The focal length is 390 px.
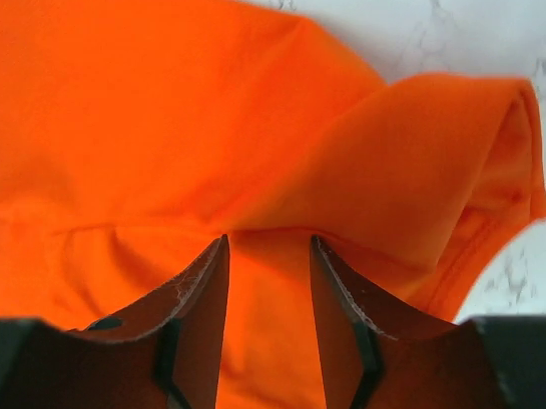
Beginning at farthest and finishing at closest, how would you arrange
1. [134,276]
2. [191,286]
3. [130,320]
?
[134,276]
[191,286]
[130,320]

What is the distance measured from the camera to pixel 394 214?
150 mm

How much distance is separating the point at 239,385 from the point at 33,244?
0.420ft

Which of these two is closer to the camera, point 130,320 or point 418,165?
point 130,320

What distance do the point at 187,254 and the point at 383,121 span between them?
0.347ft

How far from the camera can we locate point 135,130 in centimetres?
17.7

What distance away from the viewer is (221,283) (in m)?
0.125

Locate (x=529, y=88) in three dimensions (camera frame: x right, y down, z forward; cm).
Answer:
(9.4, -4.3, 14.1)

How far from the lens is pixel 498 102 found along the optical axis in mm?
139

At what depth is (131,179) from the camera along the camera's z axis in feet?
0.597

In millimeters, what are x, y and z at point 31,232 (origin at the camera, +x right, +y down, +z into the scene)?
(-124, 14, 200)

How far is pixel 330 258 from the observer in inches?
4.81

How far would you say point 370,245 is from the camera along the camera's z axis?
0.157m

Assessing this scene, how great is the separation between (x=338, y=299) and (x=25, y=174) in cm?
17.3

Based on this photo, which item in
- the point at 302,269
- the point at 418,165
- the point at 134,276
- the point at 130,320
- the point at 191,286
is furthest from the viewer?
the point at 134,276

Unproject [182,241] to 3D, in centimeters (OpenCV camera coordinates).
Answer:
(-4.2, 1.7, 18.4)

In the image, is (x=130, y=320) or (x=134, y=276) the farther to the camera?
(x=134, y=276)

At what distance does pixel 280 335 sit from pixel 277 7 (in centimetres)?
14.4

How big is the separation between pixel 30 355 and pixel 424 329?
6.0cm

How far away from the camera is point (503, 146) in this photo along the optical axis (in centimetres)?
14.9

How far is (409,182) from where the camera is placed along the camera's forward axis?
14.6 cm

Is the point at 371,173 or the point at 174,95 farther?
the point at 174,95

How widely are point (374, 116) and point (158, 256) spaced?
0.388ft
